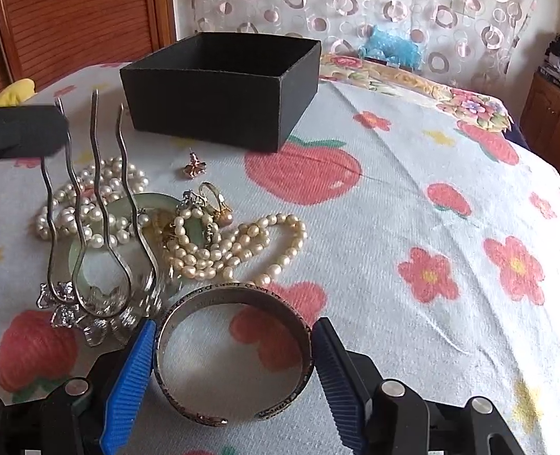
For the point at x=71, y=10 versus the point at x=84, y=336, closer to the camera is the point at x=84, y=336.
The vector from the point at x=387, y=33 to the point at x=310, y=59 has a length of 1.92 m.
Comparing the point at x=310, y=59 with the point at x=340, y=237, the nearer to the camera is the point at x=340, y=237.
